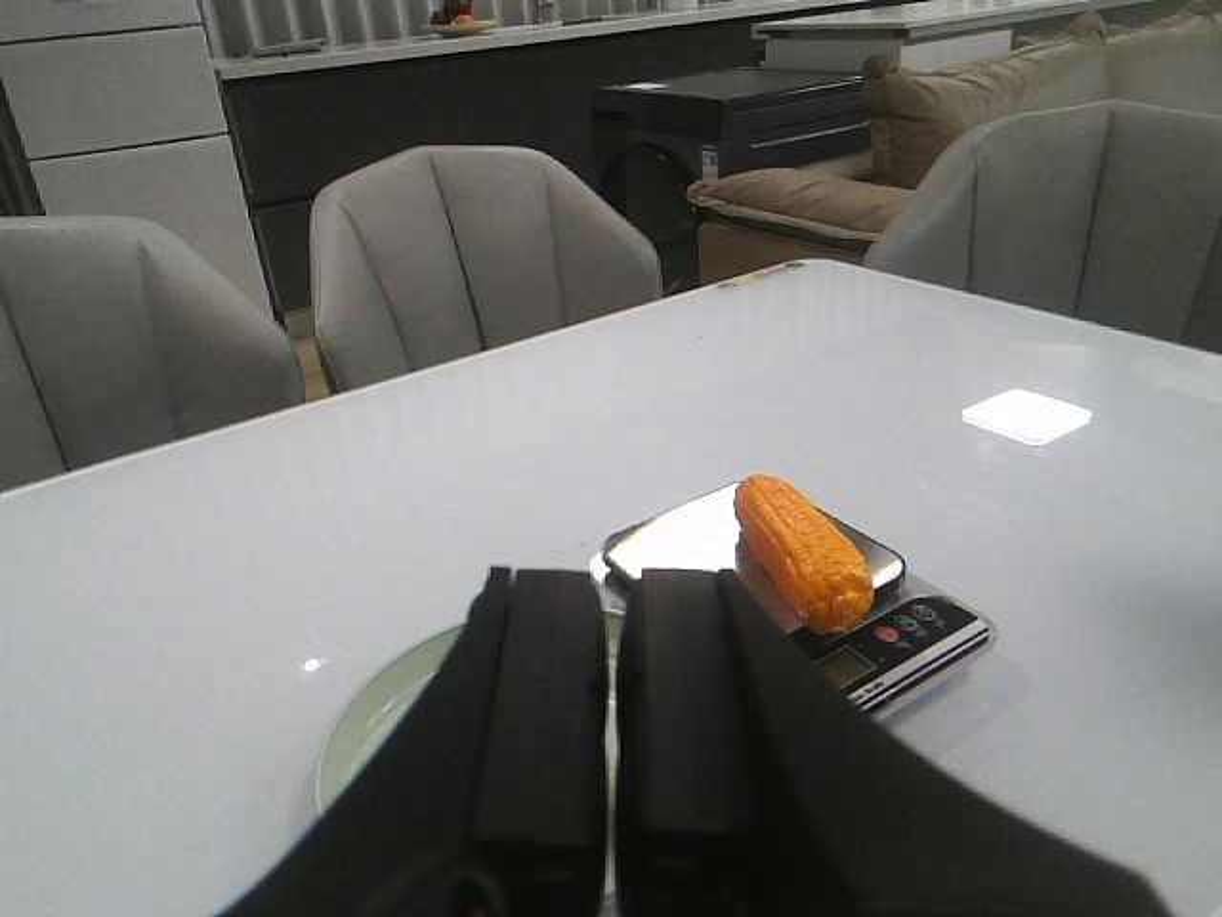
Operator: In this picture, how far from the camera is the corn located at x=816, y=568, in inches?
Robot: 18.7 inches.
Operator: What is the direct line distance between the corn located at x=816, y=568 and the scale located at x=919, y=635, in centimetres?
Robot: 7.5 centimetres.
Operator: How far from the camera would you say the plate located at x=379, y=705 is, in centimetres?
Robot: 48.8 centimetres.
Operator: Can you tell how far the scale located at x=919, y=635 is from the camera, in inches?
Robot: 19.7 inches.
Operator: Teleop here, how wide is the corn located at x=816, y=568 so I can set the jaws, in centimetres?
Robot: 4.4 centimetres.
